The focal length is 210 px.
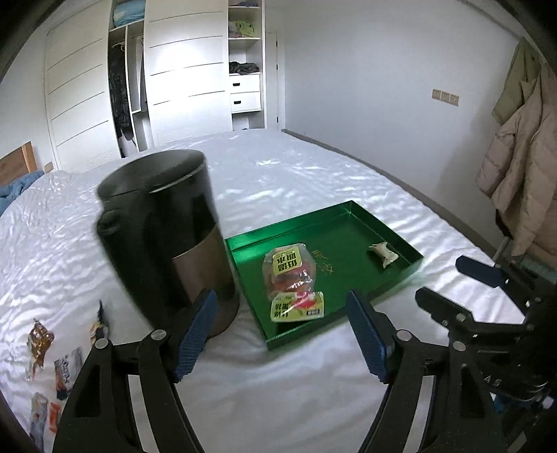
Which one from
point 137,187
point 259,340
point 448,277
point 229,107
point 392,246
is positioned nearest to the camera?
point 137,187

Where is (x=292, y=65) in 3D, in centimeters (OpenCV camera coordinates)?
(20.1, -266.8, 256.6)

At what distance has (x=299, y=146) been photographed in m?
0.924

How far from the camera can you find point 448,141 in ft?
3.831

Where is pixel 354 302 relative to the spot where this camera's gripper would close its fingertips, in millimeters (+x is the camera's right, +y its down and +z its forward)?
(38, -1, -30)

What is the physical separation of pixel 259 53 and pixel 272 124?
1836mm

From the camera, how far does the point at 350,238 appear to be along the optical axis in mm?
415

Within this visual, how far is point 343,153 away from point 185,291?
2593 millimetres

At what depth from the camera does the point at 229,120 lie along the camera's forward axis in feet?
5.940

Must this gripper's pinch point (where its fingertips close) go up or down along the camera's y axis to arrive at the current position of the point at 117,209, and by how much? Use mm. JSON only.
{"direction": "up", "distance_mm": 52}

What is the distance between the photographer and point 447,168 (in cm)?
126.9

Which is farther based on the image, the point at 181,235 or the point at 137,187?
the point at 181,235

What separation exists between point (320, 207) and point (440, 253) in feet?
0.976

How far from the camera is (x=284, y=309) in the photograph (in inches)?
10.12

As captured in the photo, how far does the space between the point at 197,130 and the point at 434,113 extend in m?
2.087

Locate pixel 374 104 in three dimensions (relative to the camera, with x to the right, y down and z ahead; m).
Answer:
(0.945, -1.319, 1.693)

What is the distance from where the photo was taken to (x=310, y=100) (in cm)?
256.7

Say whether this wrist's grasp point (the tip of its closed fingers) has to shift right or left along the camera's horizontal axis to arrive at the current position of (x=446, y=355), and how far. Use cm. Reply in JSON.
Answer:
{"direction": "right", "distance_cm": 6.8}

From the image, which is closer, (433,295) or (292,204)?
(433,295)

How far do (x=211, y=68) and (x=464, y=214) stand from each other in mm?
2477

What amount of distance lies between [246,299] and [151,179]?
230mm

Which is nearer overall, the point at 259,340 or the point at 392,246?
the point at 259,340

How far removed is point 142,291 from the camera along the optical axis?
133mm

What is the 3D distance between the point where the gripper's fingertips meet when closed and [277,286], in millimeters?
139

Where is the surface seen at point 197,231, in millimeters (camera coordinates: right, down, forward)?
(-82, -5, 201)

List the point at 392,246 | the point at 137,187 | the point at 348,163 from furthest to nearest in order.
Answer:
the point at 348,163 > the point at 392,246 > the point at 137,187

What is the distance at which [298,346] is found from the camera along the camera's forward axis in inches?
9.44
